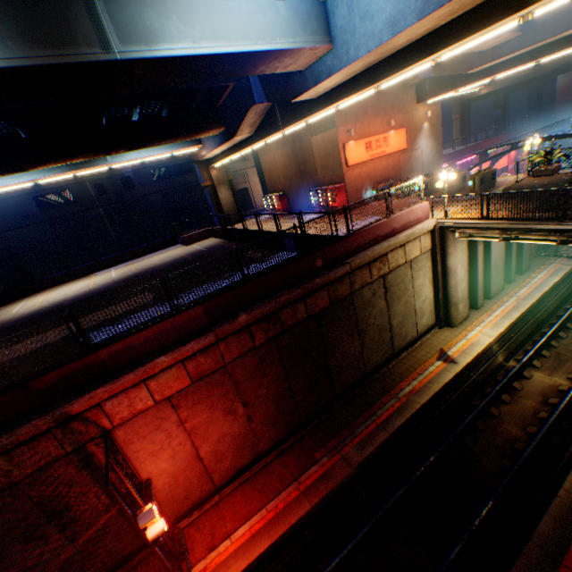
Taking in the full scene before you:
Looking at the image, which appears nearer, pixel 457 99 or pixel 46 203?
pixel 46 203

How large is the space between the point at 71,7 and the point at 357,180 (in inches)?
734

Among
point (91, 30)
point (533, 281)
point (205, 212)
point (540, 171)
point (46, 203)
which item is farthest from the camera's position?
point (205, 212)

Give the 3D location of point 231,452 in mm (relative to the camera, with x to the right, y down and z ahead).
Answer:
(-2072, 6283, 10781)

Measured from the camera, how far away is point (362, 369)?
13.9 metres

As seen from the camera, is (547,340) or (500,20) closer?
(500,20)

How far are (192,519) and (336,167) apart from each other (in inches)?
856

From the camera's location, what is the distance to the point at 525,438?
11.0 m

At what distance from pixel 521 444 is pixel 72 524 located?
15.3 meters

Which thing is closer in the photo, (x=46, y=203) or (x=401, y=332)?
(x=401, y=332)

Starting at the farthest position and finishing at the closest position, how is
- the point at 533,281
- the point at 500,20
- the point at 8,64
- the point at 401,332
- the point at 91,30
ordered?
the point at 533,281, the point at 401,332, the point at 500,20, the point at 91,30, the point at 8,64

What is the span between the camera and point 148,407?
8805 millimetres

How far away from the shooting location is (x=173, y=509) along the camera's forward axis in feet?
32.8

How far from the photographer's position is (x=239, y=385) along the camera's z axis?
34.2 feet

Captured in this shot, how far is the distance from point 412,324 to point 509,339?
5.34 m

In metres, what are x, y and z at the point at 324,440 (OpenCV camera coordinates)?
(1.60, 6.34, 11.76)

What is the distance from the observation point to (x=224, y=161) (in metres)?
26.2

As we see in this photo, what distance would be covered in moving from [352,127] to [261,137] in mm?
6885

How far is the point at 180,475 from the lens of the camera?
9.88m

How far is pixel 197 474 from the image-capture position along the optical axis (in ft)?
33.5

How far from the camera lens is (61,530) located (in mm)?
8227

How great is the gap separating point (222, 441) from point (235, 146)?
20515 millimetres

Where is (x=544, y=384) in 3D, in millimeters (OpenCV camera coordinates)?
(11669, 4454, 12898)
